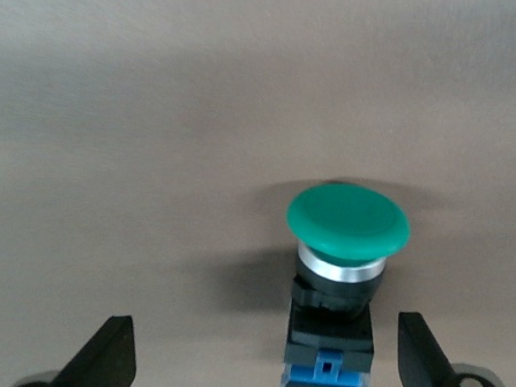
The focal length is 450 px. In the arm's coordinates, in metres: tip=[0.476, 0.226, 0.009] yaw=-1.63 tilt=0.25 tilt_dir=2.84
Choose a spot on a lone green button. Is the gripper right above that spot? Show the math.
Lone green button: pixel (342, 266)
Where the gripper would land: (273, 295)
Gap right in the image ≈ 0.026 m
Gap up in the image ≈ 0.036 m
Image right, in the arm's axes = (cos(yaw), sin(yaw)) = (cos(-1.63), sin(-1.63)) = (-0.059, -0.998)
Image up, in the arm's axes = (-sin(yaw), cos(yaw)) = (0.998, -0.059)
Move = gap right · image right + gap up · image up = 0.026 · (-0.059, -0.998) + 0.036 · (0.998, -0.059) = (0.034, -0.028) m
Goal = tip + move = (0.476, 0.226) + (0.034, -0.028) = (0.510, 0.198) m
Distance to move = √(0.034² + (-0.028)²) = 0.044 m
Lined up (within 0.02 m)? 0.044 ≥ 0.02, so no
